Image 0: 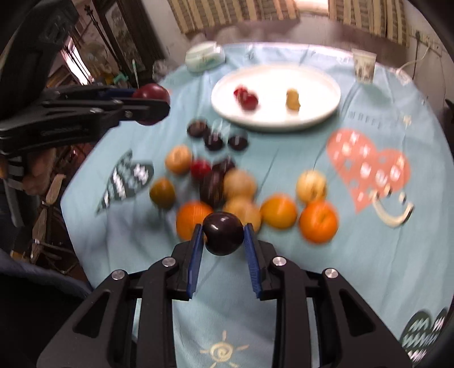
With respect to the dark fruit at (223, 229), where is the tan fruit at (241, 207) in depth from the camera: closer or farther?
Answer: farther
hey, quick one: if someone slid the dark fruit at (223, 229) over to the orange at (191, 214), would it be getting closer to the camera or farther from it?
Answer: farther
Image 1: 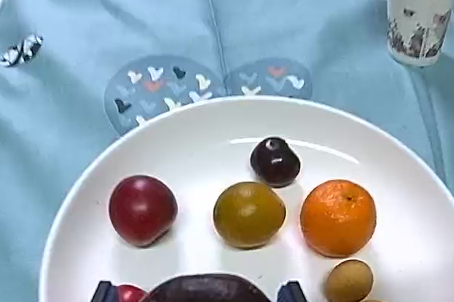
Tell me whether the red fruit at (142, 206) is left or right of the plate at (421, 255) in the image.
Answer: left
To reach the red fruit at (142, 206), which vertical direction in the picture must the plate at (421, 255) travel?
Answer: up
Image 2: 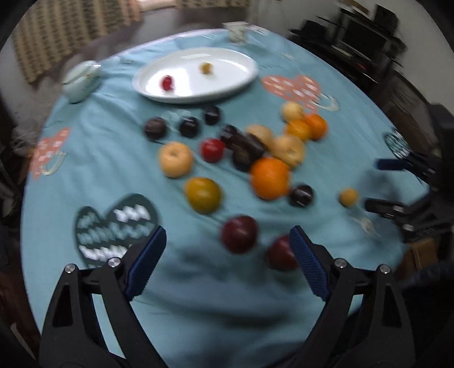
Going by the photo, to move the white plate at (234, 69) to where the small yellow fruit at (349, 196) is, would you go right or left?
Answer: right
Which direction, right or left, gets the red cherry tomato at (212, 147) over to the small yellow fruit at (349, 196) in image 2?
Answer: right
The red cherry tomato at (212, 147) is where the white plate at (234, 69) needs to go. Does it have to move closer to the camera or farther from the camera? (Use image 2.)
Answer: closer
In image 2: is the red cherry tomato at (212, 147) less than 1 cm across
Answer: no
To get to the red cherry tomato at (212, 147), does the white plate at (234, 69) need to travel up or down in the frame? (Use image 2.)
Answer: down
